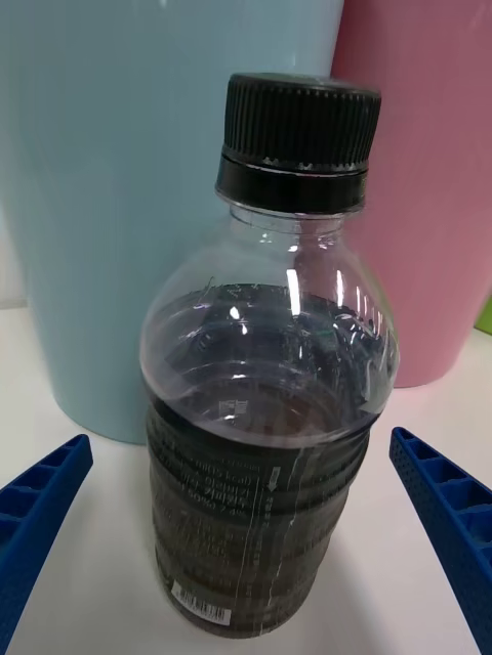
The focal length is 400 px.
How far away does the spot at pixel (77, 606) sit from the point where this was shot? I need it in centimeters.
15.9 centimeters

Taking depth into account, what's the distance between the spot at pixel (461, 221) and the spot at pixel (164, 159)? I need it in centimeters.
16.2 centimeters

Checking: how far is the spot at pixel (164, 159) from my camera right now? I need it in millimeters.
137 millimeters

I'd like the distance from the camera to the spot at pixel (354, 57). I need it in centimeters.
19.2 centimeters

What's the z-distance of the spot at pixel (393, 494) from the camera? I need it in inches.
8.4 inches

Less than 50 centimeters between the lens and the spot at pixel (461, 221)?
Yep

